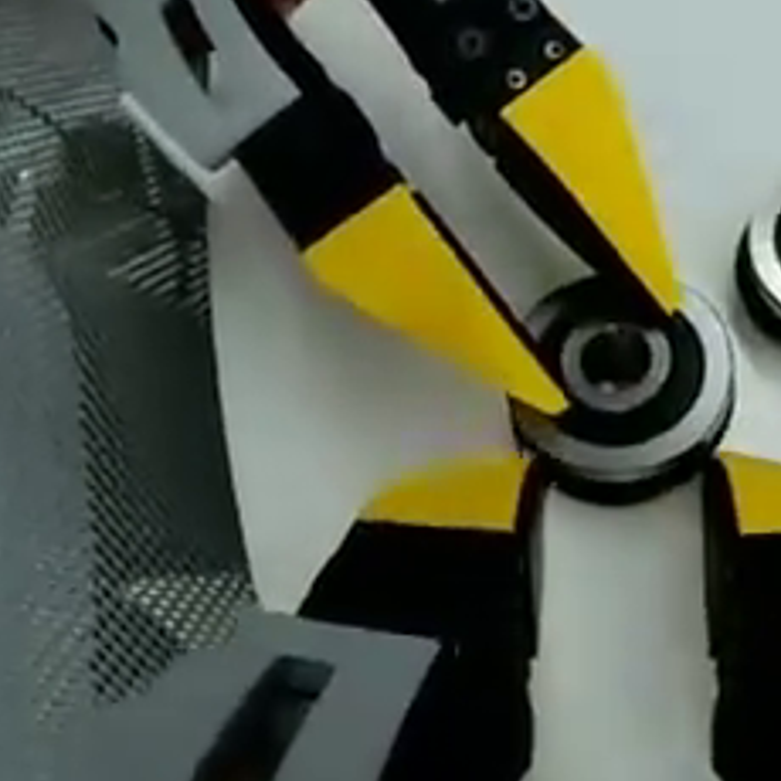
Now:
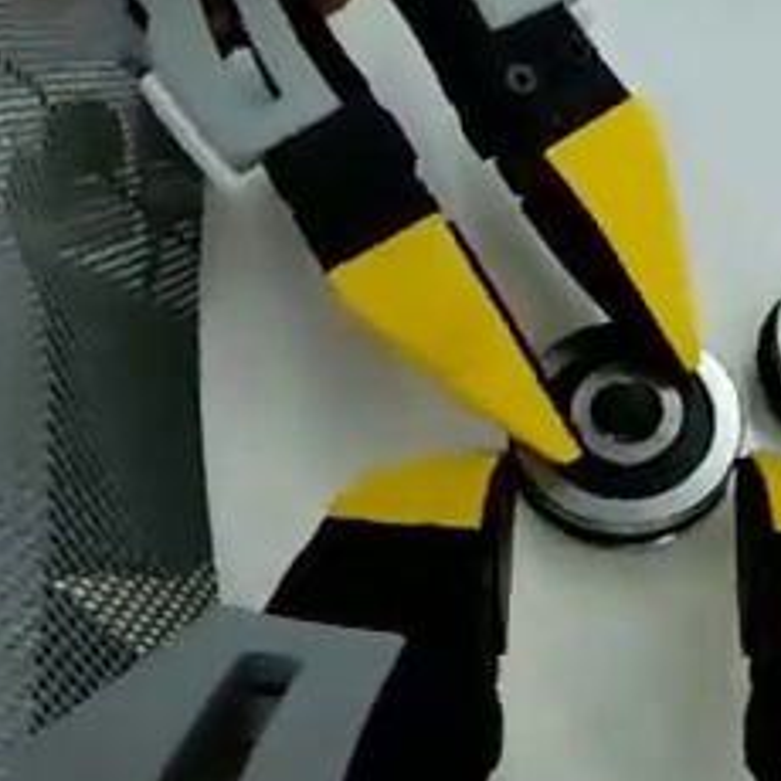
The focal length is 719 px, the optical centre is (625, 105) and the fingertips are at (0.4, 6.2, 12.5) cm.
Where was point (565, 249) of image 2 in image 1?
[539, 205]
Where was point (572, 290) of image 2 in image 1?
[554, 244]
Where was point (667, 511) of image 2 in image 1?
[666, 453]
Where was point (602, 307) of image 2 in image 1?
[584, 258]
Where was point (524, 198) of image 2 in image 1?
[497, 159]
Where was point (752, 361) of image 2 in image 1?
[730, 277]
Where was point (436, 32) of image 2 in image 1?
[394, 9]
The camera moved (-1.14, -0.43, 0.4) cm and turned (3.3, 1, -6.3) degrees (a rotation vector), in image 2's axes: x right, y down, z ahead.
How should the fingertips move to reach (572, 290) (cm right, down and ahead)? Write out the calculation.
In image 1: (554, 244)
Lens distortion: small
Corrected for the turn = (554, 244) rotated by (-3.3, -1, 6.3) degrees = (523, 278)
Disparity in x = 523 - 572 = -49 px
Pixels from centre = 523 - 625 = -102 px
Depth = (focal length * move right - pixels from centre * move ahead) / disparity = (719 * (-1.14) - (-102) * 0.4) / (-49) = (-819.66 - (-40.8)) / (-49) = -778.86 / (-49) = 15.9 cm
Right of the camera = (x - centre x) * depth / focal length = (572 - 625) * 15.9 / 719 = -1.2 cm
Down from the camera = (y - centre y) * depth / focal length = (290 - 105) * 15.9 / 719 = 4.1 cm
Offset = (right, down, depth) - fingertips = (-1.2, 4.1, 15.9) - (0.4, 6.2, 12.5) = (-1.6, -2.1, 3.4) cm
Would closing now pinch that exact spot? no
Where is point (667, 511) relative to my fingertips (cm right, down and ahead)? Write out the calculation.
In image 1: (666, 453)
Lens distortion: too large to triangulate
Estimated depth ~ 10.5 cm
Right of the camera ~ 0.7 cm
Down from the camera ~ 6.7 cm
Offset = (right, down, depth) - fingertips = (0.7, 6.7, 10.5) - (0.4, 6.2, 12.5) = (0.3, 0.5, -2.0) cm
Would closing now pinch that exact spot? yes
